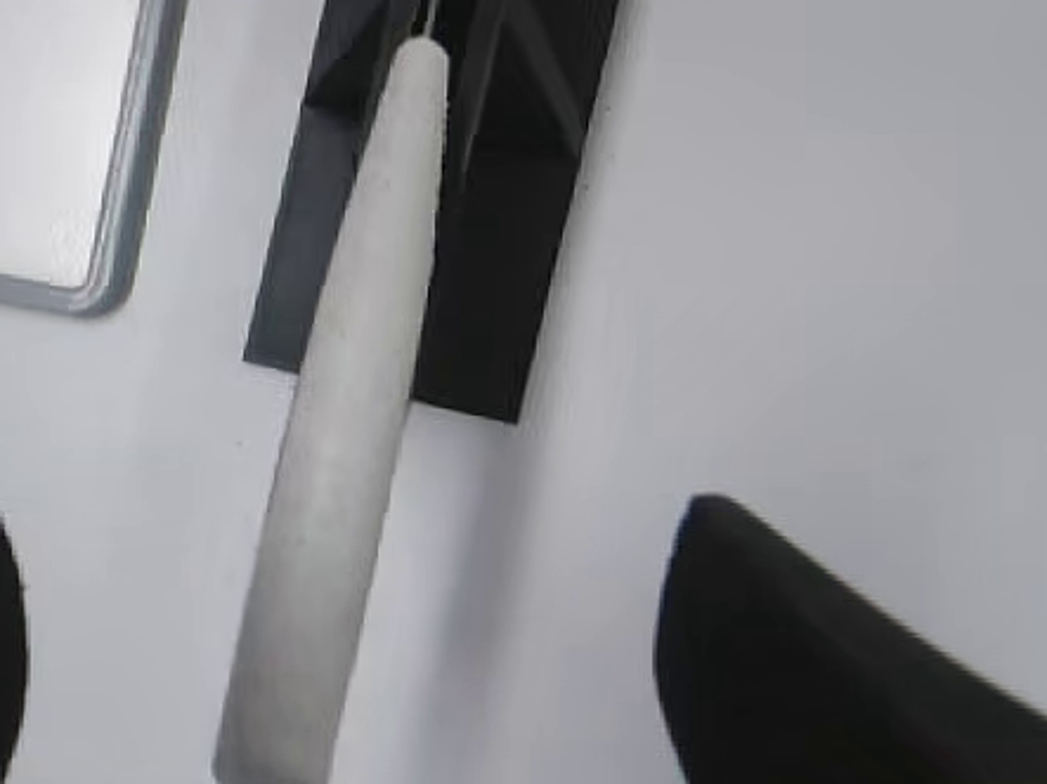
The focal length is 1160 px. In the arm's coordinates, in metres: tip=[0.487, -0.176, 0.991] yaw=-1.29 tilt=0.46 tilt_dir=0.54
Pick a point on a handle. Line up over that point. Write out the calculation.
Handle: at (341, 473)
Going straight down, the gripper lands at: (389, 518)
Gap right in the image ≈ -0.007 m
Gap up in the image ≈ 0.007 m
Image right, in the arm's axes = (cos(yaw), sin(yaw)) = (cos(-1.29), sin(-1.29)) = (0.277, -0.961)
Image up, in the arm's axes = (-sin(yaw), cos(yaw)) = (0.961, 0.277)
Move = gap right · image right + gap up · image up = -0.007 · (0.277, -0.961) + 0.007 · (0.961, 0.277) = (0.005, 0.009) m
Goal = tip + move = (0.487, -0.176) + (0.005, 0.009) = (0.492, -0.167) m
Distance to move = √(0.005² + 0.009²) = 0.010 m
Lined up already (within 0.02 m)? 0.010 < 0.02, so yes
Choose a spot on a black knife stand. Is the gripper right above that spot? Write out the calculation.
Black knife stand: at (457, 140)
Going straight down, the gripper lands at: (389, 518)
Gap right in the image ≈ 0.011 m
Gap up in the image ≈ 0.063 m
Image right, in the arm's axes = (cos(yaw), sin(yaw)) = (cos(-1.29), sin(-1.29)) = (0.277, -0.961)
Image up, in the arm's axes = (-sin(yaw), cos(yaw)) = (0.961, 0.277)
Move = gap right · image right + gap up · image up = 0.011 · (0.277, -0.961) + 0.063 · (0.961, 0.277) = (0.064, 0.007) m
Goal = tip + move = (0.487, -0.176) + (0.064, 0.007) = (0.551, -0.169) m
Distance to move = √(0.064² + 0.007²) = 0.064 m
Lined up (within 0.02 m)? 0.064 ≥ 0.02, so no
